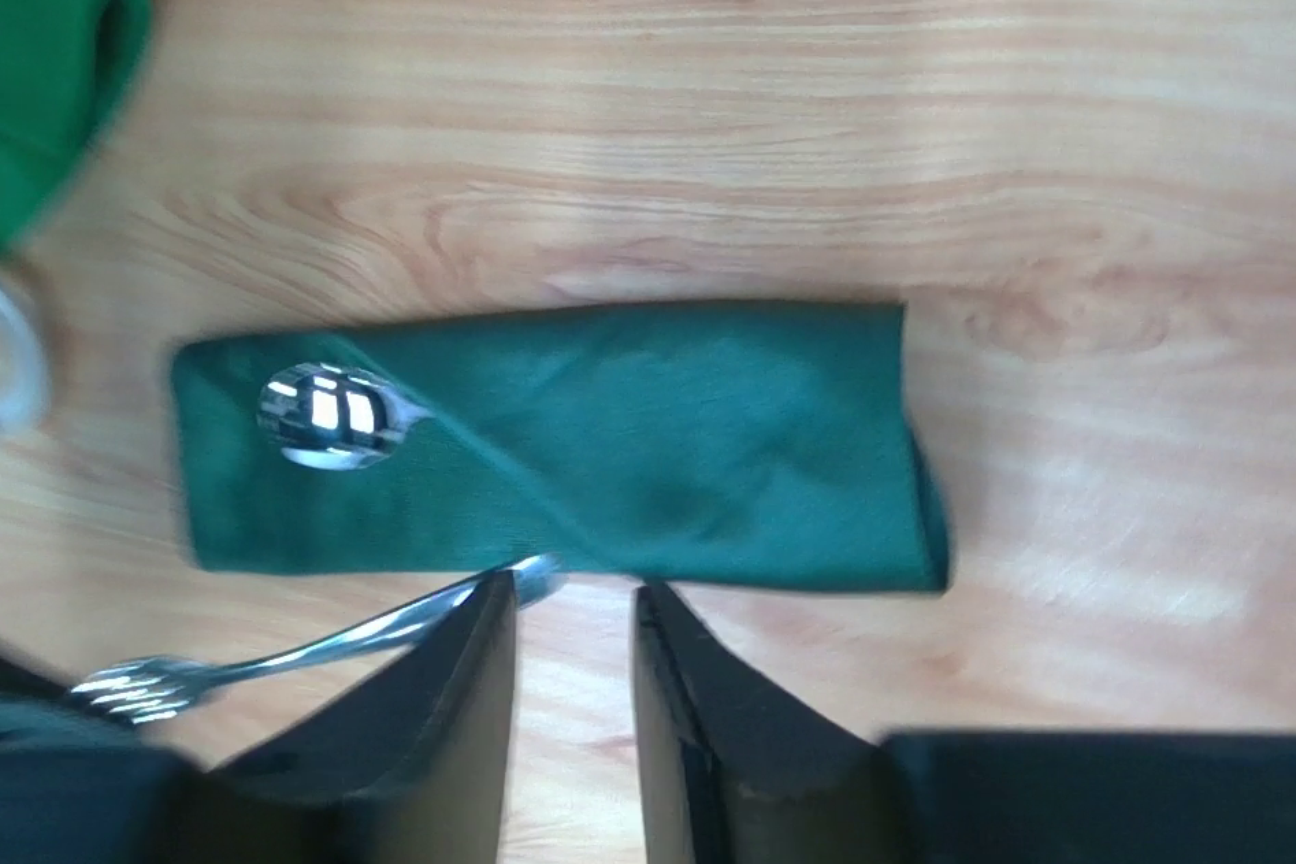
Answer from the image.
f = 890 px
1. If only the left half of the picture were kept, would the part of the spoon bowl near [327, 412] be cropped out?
No
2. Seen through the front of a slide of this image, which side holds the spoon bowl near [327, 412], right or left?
Left
